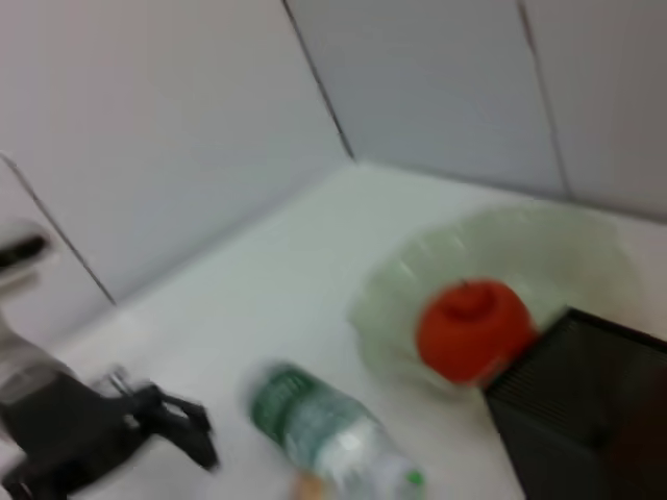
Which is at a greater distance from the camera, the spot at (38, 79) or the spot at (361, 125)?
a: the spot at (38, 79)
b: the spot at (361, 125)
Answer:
b
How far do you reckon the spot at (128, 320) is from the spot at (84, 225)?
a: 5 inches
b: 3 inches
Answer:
a
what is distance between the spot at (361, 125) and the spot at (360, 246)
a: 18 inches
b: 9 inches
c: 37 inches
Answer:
b
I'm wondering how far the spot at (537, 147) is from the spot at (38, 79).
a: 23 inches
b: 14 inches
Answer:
a
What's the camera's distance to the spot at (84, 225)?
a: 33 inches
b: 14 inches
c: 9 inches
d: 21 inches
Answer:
a
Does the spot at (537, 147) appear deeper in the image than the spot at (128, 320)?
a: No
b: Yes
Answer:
a
